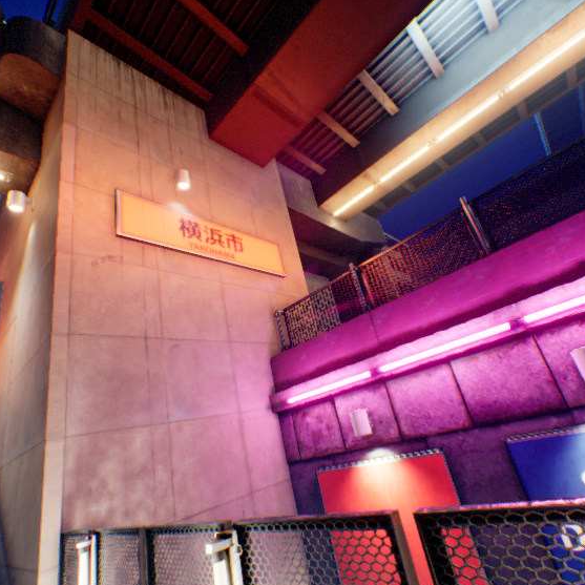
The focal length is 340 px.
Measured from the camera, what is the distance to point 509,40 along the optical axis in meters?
9.72

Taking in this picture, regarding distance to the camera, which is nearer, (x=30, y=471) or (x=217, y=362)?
(x=30, y=471)

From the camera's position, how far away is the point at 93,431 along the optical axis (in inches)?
200

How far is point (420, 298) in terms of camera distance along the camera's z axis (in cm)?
567

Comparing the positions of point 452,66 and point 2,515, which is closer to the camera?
point 2,515

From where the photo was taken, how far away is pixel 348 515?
157 cm

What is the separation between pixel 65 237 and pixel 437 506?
6.76 meters

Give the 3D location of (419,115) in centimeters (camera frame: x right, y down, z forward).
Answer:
(439, -610, 1147)

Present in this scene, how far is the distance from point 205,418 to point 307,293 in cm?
509

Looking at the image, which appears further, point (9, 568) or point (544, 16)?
point (544, 16)

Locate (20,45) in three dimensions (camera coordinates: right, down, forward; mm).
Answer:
(-5831, -5299, 7656)

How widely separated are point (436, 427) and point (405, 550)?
4256mm

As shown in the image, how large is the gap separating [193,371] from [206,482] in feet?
6.44

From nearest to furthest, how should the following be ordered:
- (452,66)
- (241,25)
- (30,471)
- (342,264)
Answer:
(30,471) → (241,25) → (452,66) → (342,264)

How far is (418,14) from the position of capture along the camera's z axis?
811 cm

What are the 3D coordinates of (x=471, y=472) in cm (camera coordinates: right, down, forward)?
(261, 262, 472)

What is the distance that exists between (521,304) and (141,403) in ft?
19.7

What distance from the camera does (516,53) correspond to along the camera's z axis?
9.54 metres

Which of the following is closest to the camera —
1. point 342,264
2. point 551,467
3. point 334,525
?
point 334,525

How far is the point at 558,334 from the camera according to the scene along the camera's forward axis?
13.9ft

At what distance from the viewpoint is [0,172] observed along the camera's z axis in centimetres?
822

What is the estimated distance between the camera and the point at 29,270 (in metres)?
7.40

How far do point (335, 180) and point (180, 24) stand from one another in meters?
7.06
